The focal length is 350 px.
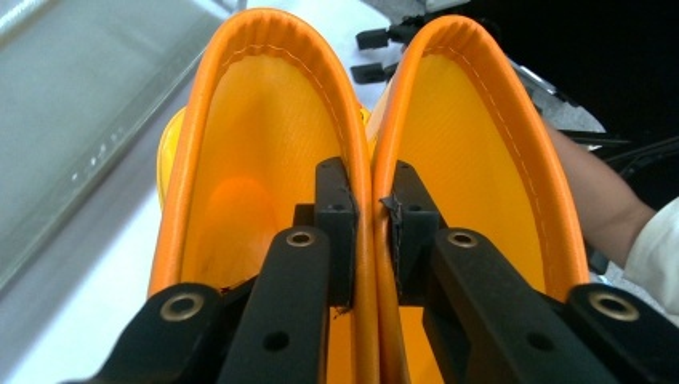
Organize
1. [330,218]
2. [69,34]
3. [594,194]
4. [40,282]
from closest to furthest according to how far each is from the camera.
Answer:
[330,218] → [40,282] → [69,34] → [594,194]

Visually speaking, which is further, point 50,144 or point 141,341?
point 50,144

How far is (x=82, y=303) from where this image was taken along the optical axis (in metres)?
0.298

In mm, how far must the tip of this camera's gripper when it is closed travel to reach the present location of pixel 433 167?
97

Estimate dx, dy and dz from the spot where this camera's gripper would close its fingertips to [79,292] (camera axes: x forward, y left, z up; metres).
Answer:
(0.192, 0.231, -0.091)

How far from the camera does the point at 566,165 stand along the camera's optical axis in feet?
1.502

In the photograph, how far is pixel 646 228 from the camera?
0.432 metres

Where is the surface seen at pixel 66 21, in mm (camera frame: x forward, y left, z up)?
(352, 279, 175)

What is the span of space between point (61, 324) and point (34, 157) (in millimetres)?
150

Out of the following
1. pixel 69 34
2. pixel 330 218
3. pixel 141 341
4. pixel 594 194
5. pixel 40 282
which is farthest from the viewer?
pixel 594 194

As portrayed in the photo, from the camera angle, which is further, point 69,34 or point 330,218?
point 69,34

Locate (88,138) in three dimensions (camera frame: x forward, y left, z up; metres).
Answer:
(0.332, 0.242, 0.052)

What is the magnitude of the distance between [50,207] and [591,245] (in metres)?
0.673

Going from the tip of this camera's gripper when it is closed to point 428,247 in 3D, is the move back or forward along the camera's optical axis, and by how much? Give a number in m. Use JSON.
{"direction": "back", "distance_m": 0.024}

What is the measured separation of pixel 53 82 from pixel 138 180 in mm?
124

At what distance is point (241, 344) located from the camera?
0.050 meters

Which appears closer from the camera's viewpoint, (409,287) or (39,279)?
(409,287)

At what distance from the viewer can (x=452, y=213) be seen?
0.634 feet

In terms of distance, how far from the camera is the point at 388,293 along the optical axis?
0.085 meters

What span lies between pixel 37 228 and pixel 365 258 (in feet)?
1.129

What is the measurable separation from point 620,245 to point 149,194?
0.572 m

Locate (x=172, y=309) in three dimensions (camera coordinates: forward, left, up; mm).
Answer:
(59, 29, -20)

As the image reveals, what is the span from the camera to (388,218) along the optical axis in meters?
0.091

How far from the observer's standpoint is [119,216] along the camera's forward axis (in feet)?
1.066

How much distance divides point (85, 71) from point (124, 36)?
0.057 m

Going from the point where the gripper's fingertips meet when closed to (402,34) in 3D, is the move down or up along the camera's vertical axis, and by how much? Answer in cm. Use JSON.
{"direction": "up", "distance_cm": 19.1}

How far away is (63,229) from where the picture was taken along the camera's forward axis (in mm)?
307
